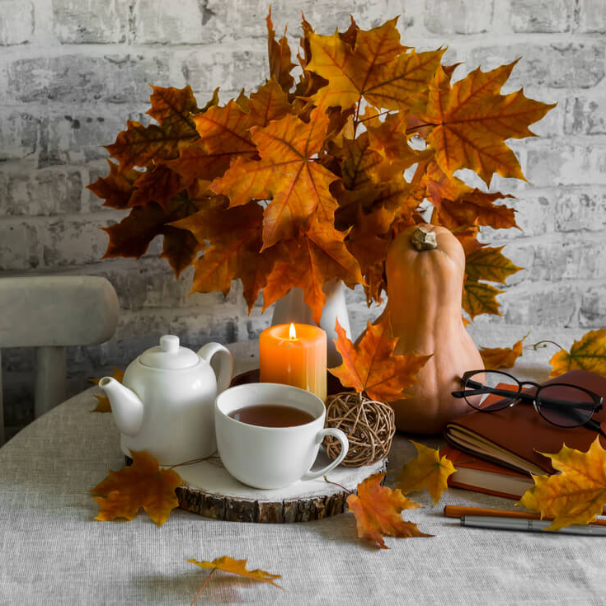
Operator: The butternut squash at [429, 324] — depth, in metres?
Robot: 1.120 m
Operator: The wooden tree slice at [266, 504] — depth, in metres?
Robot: 0.997 m
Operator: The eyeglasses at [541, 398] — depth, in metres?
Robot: 1.101 m
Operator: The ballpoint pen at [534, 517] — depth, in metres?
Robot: 1.001 m
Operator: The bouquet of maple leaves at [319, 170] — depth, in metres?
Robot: 1.034 m
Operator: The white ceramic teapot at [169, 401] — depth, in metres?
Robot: 1.027 m
